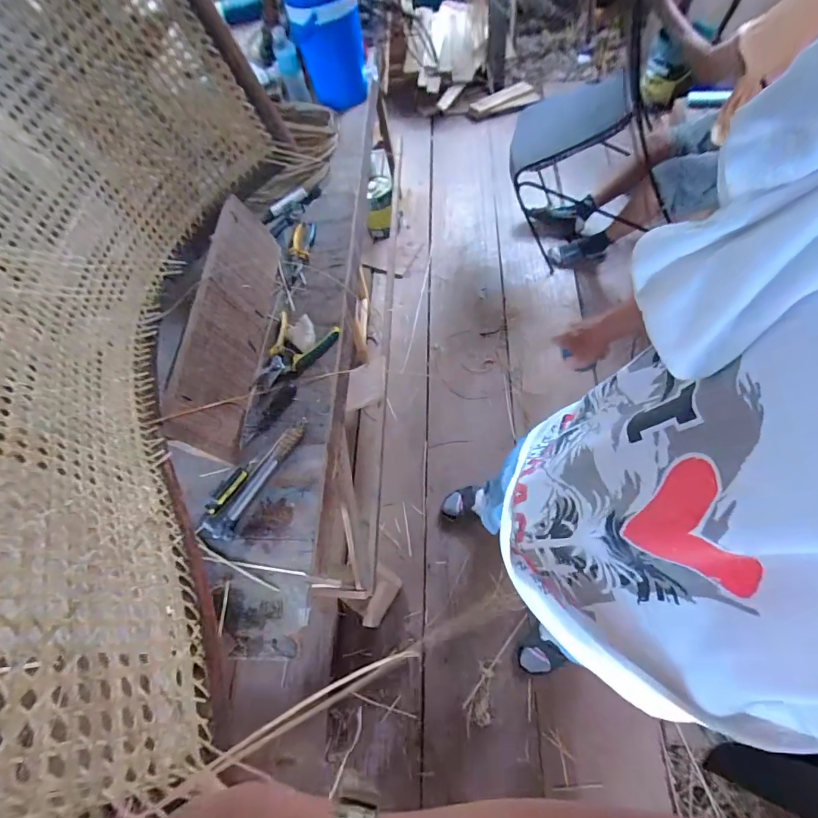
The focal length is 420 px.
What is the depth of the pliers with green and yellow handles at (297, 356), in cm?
81.6
